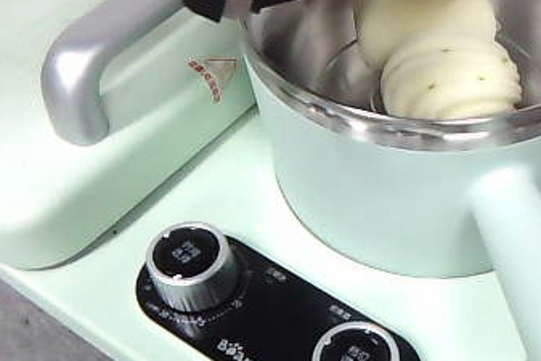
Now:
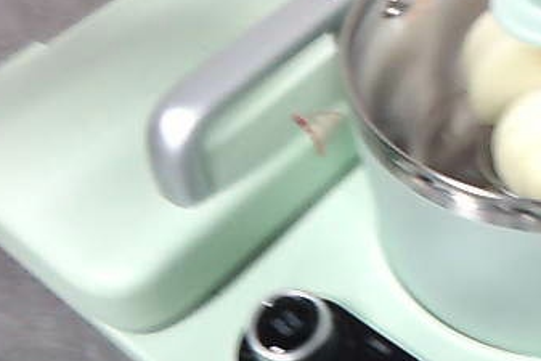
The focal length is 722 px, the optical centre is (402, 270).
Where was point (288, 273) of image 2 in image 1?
[186, 209]
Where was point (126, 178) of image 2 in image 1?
[19, 119]
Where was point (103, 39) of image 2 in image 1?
out of view
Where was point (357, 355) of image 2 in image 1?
[254, 283]
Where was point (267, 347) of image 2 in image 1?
[166, 274]
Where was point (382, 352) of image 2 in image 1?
[279, 279]
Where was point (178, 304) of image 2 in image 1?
[76, 241]
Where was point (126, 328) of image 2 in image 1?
[23, 264]
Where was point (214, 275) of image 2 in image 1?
[112, 212]
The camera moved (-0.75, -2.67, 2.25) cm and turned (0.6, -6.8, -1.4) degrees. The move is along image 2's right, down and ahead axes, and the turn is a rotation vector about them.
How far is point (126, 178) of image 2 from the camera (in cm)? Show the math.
In image 1: (19, 119)
Lens distortion: small
Without the rotation = (19, 119) rotated by (-0.6, 6.8, 1.4) degrees = (127, 127)
Shift in y = 127 − 178 = -51 px
Pixels from centre = 127 − 270 = -143 px
Depth = (focal length × move down − pixels from centre × move ahead) / shift = (722 × (-2.67) − (-143) × 2.25) / (-51) = (-1927.74 − (-321.75)) / (-51) = -1605.99 / (-51) = 31.5 cm
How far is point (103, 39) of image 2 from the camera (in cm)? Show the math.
In image 1: out of view, so can't triangulate
Depth ≈ 37.4 cm
